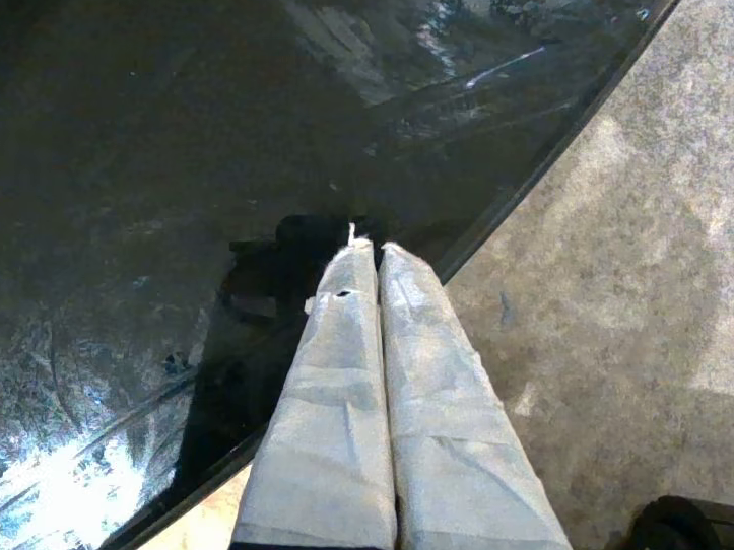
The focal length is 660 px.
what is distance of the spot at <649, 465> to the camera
60.5 cm

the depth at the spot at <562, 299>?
59.5 cm

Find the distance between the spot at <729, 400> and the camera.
61.1 cm

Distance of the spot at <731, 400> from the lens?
61.1 cm

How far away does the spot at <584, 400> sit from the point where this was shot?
59.8 cm

